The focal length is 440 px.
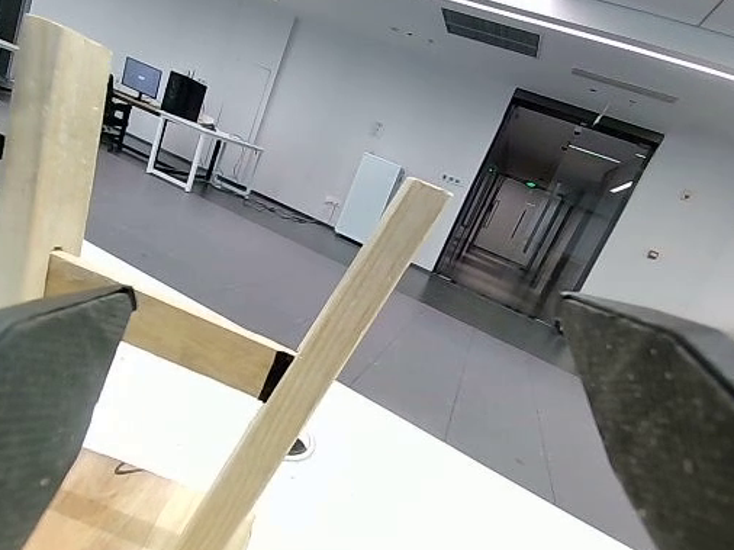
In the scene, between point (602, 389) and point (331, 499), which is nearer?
point (602, 389)

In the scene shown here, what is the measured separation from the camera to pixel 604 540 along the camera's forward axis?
0.417m

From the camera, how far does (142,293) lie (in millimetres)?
187

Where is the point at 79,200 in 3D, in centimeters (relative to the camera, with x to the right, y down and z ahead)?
(-13.0, -3.3, 19.3)

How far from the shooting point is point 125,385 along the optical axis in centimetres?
34.0

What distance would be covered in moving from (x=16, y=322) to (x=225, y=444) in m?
0.296

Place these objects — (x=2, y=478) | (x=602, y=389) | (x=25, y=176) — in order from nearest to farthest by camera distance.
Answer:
(x=2, y=478) < (x=602, y=389) < (x=25, y=176)

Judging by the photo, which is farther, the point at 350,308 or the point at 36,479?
the point at 350,308

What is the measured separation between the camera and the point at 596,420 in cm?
8.2

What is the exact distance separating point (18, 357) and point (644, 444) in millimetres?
92

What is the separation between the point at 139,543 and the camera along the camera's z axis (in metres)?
0.210

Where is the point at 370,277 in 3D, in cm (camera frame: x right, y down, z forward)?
(0.1, 0.1, 17.6)

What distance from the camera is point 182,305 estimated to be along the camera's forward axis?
19.2cm

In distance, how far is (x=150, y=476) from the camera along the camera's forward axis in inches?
9.85

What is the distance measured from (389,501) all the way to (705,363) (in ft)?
1.079

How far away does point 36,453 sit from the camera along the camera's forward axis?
6.3cm

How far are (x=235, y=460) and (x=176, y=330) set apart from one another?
0.203 feet

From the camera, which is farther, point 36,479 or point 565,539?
point 565,539

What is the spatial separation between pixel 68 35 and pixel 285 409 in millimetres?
170

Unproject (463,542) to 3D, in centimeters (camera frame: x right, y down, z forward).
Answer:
(7.2, 20.1, 33.7)

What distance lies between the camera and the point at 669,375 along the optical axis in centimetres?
6.4

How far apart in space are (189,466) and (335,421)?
0.154m

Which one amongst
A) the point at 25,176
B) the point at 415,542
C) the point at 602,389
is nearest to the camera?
the point at 602,389
